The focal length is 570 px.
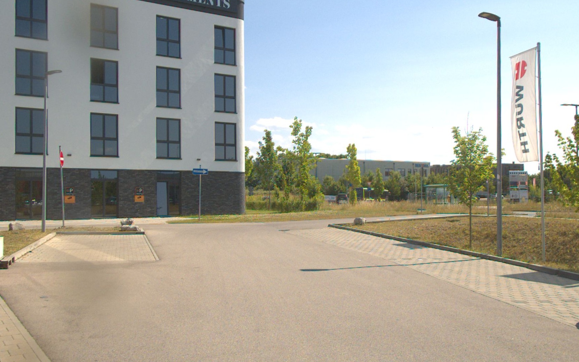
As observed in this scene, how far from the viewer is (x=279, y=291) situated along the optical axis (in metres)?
8.94

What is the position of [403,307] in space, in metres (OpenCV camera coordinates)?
(1.57, 1.65, 7.83)

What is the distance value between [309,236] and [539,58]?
407 inches

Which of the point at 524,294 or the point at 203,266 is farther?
the point at 203,266

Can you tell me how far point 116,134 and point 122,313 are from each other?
3027 centimetres

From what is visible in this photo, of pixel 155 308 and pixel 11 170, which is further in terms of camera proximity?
pixel 11 170

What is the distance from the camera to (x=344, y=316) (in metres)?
7.15

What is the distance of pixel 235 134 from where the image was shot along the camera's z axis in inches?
1588

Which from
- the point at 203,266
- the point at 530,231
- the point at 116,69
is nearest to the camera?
the point at 203,266

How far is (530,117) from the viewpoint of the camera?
67.6ft

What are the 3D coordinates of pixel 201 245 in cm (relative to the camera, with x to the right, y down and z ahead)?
(-262, 184, 1707)

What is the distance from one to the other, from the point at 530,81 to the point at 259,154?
103 feet

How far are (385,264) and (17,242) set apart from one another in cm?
1107

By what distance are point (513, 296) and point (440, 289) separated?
1119 millimetres

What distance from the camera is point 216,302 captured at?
8.04m

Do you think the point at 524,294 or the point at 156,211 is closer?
the point at 524,294

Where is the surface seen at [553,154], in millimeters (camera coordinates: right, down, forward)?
(8038, -765, 17351)

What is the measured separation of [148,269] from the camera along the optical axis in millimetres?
11517

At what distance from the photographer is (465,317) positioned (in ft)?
23.6

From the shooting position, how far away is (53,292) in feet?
28.4

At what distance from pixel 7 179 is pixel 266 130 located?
22.9m

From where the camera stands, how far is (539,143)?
20.4m

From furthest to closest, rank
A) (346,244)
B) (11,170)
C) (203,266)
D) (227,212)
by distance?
1. (227,212)
2. (11,170)
3. (346,244)
4. (203,266)
